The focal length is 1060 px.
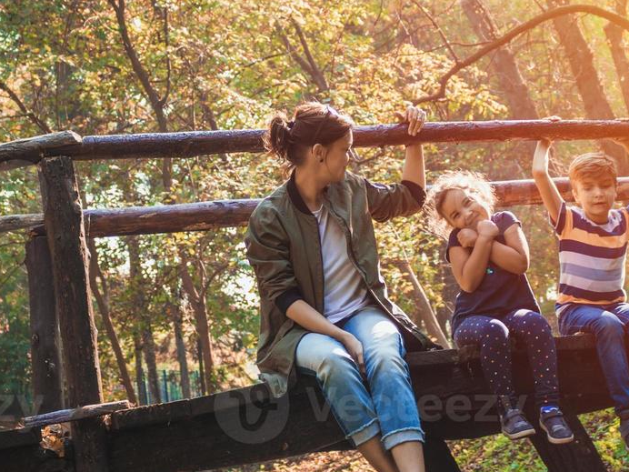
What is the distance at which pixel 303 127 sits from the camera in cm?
455

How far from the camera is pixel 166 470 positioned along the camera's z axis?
4.54 meters

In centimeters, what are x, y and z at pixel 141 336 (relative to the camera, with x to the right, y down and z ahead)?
(-348, 203, 2136)

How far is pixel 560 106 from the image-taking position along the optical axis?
2394 cm

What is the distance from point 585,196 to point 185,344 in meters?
24.1

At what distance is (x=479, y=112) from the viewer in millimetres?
19793

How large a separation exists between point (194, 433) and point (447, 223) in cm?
155

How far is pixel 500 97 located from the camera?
94.9 ft

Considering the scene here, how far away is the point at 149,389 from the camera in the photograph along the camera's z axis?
2758 cm

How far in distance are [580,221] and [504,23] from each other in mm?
22130

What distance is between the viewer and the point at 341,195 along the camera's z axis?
4.71 metres

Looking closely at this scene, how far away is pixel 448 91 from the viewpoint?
15778 millimetres

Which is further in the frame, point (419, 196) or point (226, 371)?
point (226, 371)

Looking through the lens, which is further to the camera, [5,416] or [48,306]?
[5,416]

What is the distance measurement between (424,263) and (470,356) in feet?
44.9

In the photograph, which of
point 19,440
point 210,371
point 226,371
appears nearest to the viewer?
point 19,440

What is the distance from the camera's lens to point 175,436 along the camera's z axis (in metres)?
4.56

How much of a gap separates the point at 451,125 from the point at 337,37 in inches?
542

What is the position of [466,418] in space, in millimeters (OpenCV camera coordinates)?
(699, 839, 4891)

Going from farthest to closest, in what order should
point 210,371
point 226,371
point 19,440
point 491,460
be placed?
point 226,371
point 210,371
point 491,460
point 19,440

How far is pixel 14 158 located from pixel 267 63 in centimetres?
1518

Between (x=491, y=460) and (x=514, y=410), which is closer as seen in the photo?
(x=514, y=410)

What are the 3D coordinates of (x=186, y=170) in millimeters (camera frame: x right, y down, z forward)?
(-1953, -1001, 16242)
